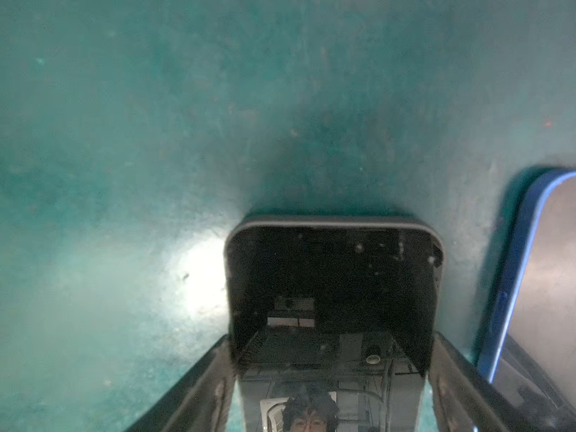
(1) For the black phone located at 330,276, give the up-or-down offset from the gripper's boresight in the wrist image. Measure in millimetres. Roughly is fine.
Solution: Up 32 millimetres.
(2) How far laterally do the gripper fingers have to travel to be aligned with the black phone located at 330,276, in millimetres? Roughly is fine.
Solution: Right 3 millimetres.
